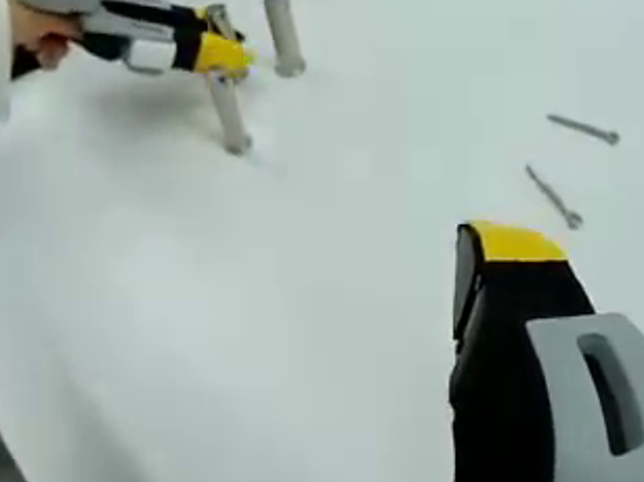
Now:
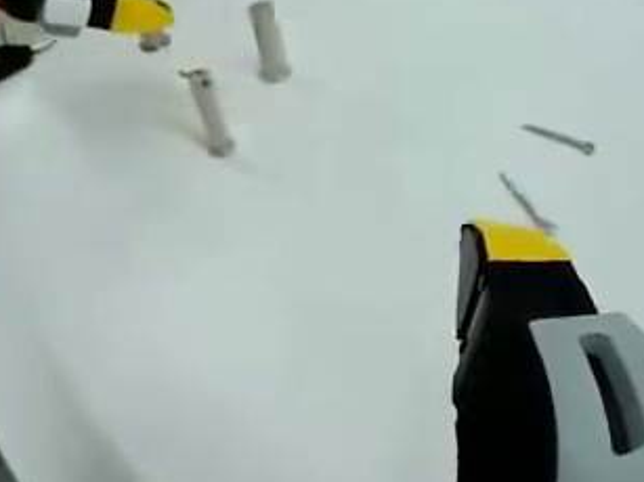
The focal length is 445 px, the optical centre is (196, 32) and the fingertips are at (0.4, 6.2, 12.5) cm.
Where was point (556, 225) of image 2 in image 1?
[580, 217]
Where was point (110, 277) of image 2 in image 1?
[124, 279]
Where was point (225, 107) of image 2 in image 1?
[242, 104]
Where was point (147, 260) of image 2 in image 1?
[163, 262]
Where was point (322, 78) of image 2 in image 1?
[337, 71]
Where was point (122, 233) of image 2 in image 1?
[138, 234]
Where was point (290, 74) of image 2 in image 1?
[305, 68]
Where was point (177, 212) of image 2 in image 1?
[193, 212]
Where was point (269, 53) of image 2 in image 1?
[284, 47]
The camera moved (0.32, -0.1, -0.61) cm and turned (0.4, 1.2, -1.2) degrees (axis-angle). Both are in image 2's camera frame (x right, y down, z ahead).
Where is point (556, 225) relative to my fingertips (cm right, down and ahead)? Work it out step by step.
In image 1: (580, 217)
Lens distortion: too large to triangulate
Depth by eye ≈ 15.7 cm
Right of the camera ≈ 18.6 cm
Down from the camera ≈ 10.0 cm
From the fingertips = (right, down, depth) - fingertips = (18.6, 10.0, 15.7) - (0.4, 6.2, 12.5) = (18.2, 3.8, 3.2) cm
Between the fingers? no
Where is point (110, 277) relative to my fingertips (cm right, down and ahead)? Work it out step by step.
In image 1: (124, 279)
Lens distortion: too large to triangulate
Depth by eye ≈ 22.1 cm
Right of the camera ≈ -4.9 cm
Down from the camera ≈ 13.9 cm
From the fingertips = (right, down, depth) - fingertips = (-4.9, 13.9, 22.1) - (0.4, 6.2, 12.5) = (-5.3, 7.7, 9.6) cm
Between the fingers? no
